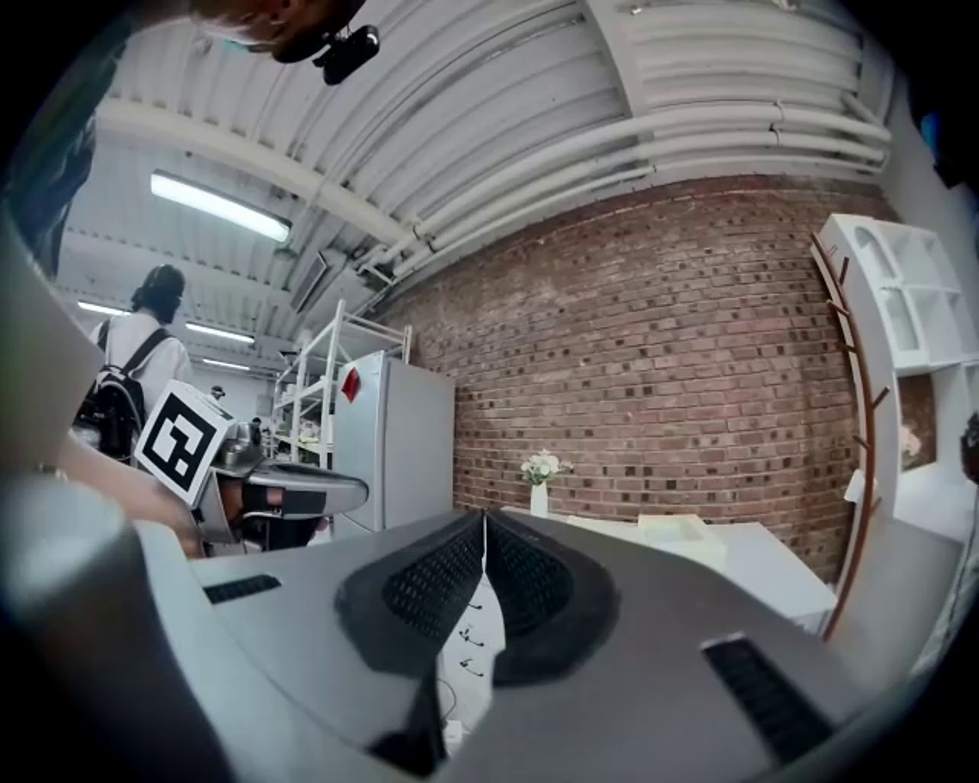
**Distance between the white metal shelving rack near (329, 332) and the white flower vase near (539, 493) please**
165.1 cm.

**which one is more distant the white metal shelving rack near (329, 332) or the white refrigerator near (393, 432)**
The white metal shelving rack.

